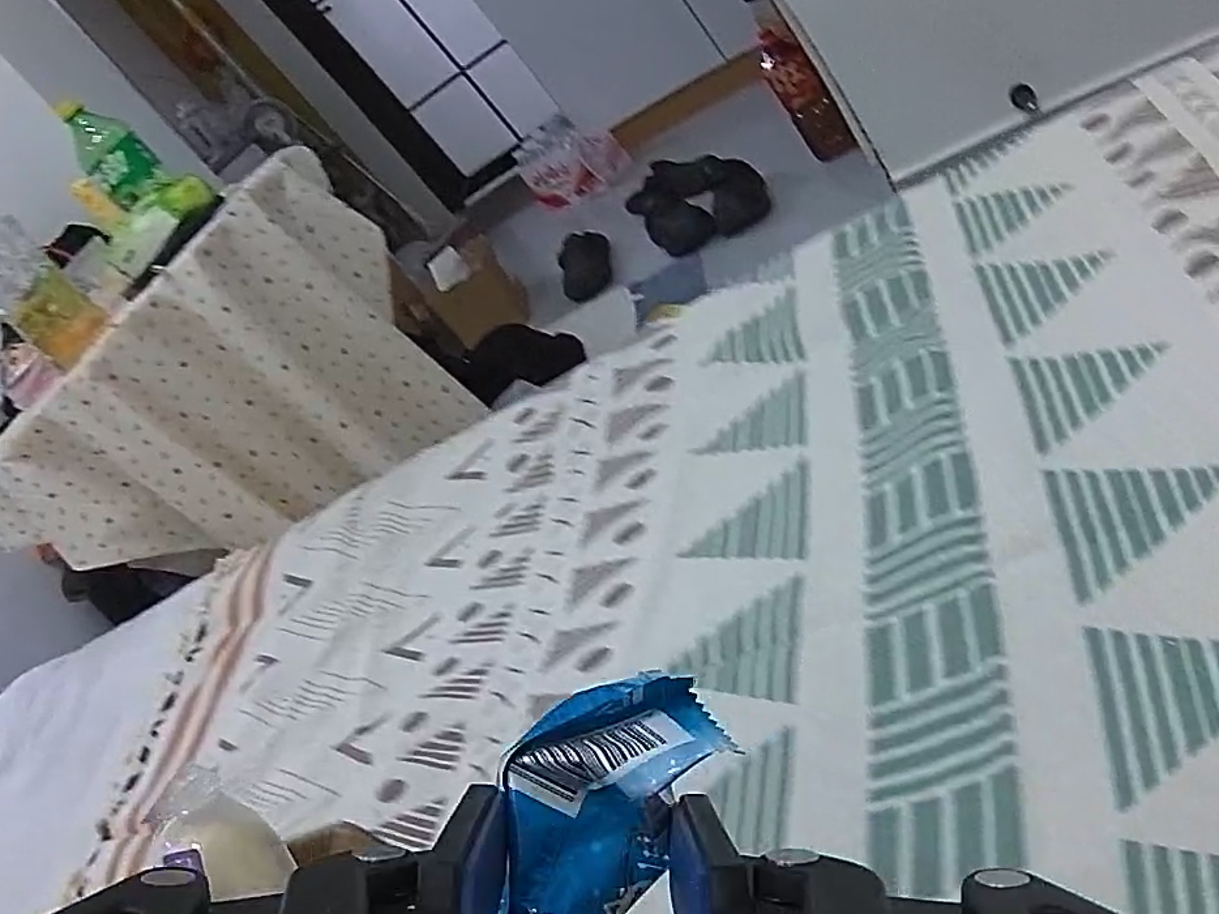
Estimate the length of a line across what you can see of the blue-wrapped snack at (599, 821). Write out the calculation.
Real size: about 2.7 cm
Edges: (519, 744), (657, 877)
Size in pixels = sqrt((657 - 519)^2 + (877 - 744)^2) = 192 px
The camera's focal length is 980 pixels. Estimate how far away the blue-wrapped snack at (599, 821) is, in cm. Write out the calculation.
Distance = focal length * real size / size in pixels = 980 * 2.7 / 192 = 13.8 cm
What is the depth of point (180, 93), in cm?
280.9
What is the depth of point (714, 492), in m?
0.495
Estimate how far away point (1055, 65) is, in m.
1.260
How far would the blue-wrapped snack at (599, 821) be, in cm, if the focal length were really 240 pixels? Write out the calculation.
Distance = focal length * real size / size in pixels = 240 * 2.7 / 192 = 3.4 cm
